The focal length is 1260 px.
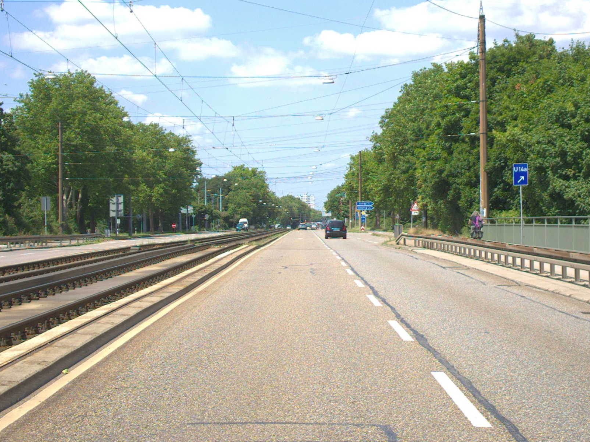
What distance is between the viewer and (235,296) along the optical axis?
2269 centimetres

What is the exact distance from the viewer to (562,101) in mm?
58585

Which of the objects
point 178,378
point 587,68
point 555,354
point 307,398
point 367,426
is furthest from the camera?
point 587,68

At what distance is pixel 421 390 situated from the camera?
10.7 metres

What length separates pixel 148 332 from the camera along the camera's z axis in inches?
615

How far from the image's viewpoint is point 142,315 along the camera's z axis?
16697 mm

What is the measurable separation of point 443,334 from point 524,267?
18558 millimetres

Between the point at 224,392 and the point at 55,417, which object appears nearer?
the point at 55,417

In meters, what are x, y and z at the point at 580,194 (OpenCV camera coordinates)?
(11.58, -1.07, 51.14)

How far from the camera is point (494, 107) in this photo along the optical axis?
6727 centimetres

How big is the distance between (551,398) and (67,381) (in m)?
4.20

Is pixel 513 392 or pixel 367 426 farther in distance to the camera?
pixel 513 392

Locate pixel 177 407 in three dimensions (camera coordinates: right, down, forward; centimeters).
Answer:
(-91, 144, 979)

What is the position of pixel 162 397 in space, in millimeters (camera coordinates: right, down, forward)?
(-1081, 1438, 10349)

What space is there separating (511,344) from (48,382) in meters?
6.03

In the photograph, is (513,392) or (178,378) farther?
(178,378)

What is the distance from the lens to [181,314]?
1836 cm

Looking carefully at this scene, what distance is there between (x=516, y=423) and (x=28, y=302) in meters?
13.1

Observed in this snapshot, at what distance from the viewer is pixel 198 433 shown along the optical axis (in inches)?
338

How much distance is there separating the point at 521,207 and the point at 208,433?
5841 centimetres

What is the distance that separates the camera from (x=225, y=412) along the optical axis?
9557 mm

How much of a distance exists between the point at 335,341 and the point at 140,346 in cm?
225

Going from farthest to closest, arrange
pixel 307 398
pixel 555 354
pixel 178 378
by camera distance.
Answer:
pixel 555 354
pixel 178 378
pixel 307 398
